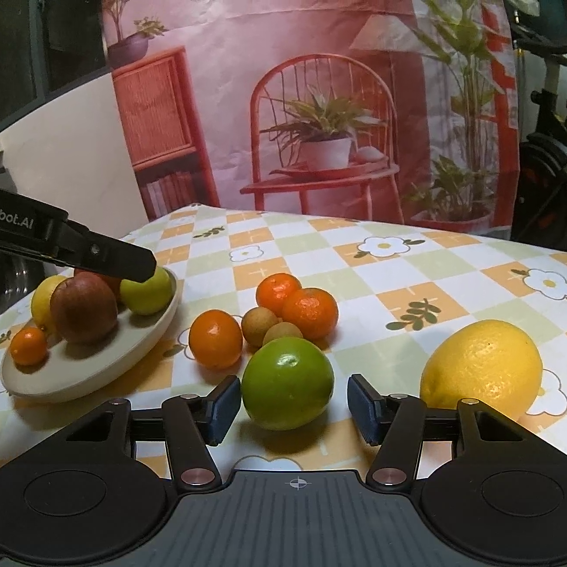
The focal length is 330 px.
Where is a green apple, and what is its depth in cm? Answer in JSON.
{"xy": [288, 377], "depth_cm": 12.8}
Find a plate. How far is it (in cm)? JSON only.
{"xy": [75, 370], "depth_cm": 22.3}
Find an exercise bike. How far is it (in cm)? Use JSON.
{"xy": [550, 217], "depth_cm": 88.0}
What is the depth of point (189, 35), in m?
0.58
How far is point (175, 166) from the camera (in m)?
0.77
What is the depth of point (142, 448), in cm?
14.9
